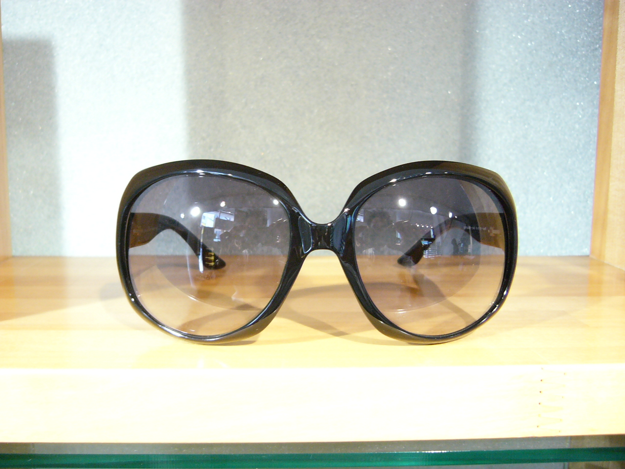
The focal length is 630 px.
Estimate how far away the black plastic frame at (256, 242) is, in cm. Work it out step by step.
Opposite edges: (118, 250), (516, 250)
True span: about 17.7 cm
Span in pixels = 516 - 118 = 398 px
Distance from the camera = focal length * true span / span in pixels = 630 * 17.7 / 398 = 28.0 cm
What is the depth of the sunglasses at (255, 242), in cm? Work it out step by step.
Opposite edges: (118, 250), (517, 253)
True span: about 17.8 cm
Span in pixels = sqrt((517 - 118)^2 + (253 - 250)^2) = 399 px
Distance from the camera = focal length * true span / span in pixels = 630 * 17.8 / 399 = 28.1 cm
